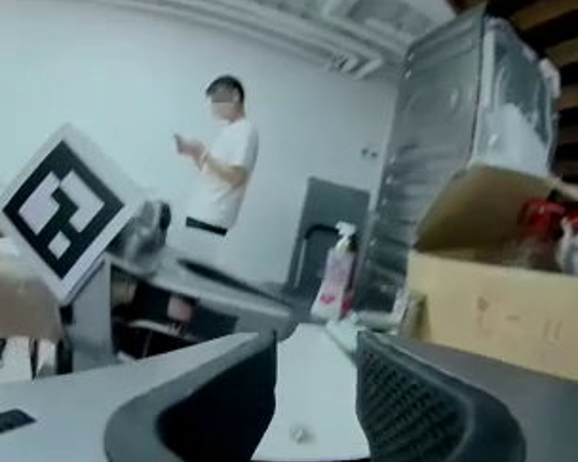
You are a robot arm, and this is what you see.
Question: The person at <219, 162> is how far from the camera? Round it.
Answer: Approximately 1.5 metres.

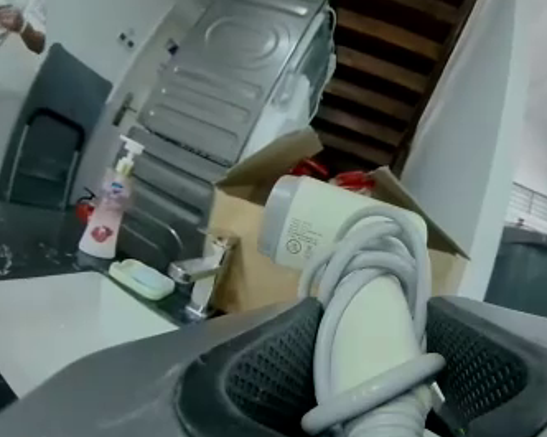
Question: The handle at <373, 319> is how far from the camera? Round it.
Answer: Approximately 0.1 metres.

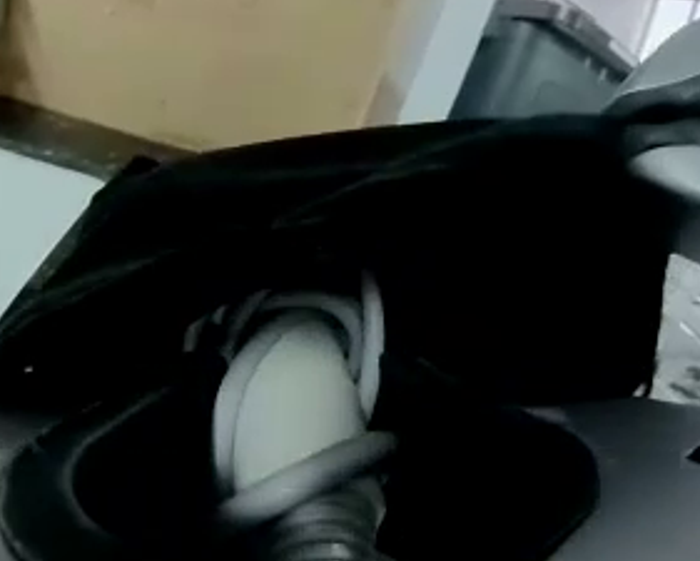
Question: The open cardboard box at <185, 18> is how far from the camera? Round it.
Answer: Approximately 0.3 metres.

